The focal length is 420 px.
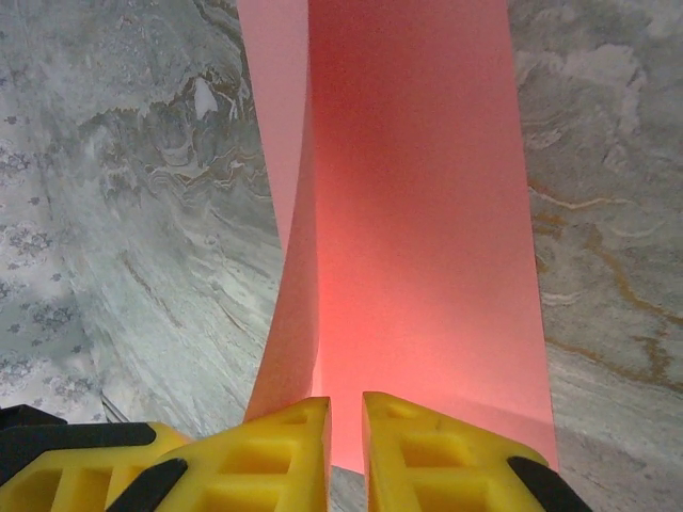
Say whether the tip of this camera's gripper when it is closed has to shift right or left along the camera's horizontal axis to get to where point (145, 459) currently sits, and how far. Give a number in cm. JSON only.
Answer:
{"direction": "left", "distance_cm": 5.1}

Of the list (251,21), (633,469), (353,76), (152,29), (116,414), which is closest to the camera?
(633,469)

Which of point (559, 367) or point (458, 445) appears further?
point (559, 367)

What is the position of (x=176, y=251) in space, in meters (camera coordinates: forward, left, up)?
(0.263, 0.105, 0.003)

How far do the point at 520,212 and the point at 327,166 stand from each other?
66 millimetres

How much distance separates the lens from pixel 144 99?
0.24 metres

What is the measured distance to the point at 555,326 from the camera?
0.320 feet

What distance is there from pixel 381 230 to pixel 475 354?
4.5 cm

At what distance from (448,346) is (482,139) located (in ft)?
0.19

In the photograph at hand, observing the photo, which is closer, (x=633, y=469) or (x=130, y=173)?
(x=633, y=469)

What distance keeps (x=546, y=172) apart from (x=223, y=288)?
17.7 centimetres

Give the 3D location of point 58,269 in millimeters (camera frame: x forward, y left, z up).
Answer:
(623, 430, -19)

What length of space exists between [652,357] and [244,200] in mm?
156

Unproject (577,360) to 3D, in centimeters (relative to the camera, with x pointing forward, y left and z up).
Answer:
(9.5, -5.4, -2.4)

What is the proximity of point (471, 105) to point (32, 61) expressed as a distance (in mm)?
530

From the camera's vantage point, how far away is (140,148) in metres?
0.27

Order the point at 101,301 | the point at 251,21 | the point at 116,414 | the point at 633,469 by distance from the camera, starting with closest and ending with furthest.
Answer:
the point at 633,469
the point at 251,21
the point at 101,301
the point at 116,414

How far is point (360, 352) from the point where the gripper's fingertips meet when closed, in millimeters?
58

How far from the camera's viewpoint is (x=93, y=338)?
0.57 meters

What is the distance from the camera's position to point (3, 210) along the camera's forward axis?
580 millimetres

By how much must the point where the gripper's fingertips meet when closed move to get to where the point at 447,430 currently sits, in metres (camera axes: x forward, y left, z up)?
(-0.021, -0.017, 0.005)

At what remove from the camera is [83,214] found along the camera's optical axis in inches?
17.28

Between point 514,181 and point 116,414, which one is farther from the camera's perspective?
point 116,414

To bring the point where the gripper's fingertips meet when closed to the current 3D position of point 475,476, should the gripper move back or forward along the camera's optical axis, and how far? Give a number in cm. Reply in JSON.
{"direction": "back", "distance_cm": 3.5}

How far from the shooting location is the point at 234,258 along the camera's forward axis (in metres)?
0.21

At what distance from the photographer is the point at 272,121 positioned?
0.16 metres

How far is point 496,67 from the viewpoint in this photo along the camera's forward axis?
0.09m
